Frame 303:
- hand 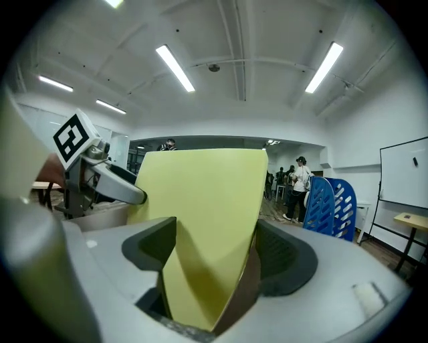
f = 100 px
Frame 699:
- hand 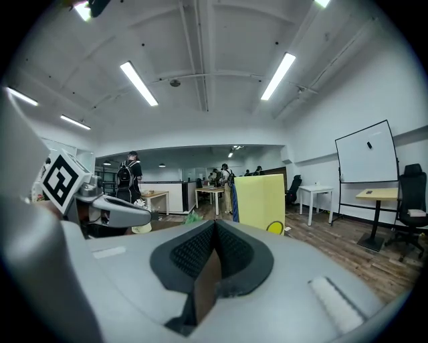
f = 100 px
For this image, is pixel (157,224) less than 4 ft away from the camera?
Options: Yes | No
Yes
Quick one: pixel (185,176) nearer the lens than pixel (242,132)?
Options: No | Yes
No
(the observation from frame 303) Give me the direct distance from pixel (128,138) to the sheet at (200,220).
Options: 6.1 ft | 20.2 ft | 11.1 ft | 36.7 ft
20.2 ft
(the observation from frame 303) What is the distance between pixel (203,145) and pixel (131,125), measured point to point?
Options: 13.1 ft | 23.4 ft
13.1 ft
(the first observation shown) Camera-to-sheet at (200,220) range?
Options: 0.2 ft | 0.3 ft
0.3 ft
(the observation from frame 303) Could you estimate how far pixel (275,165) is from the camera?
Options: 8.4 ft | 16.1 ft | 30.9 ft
16.1 ft
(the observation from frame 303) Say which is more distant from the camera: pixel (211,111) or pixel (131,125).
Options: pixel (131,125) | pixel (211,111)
pixel (131,125)
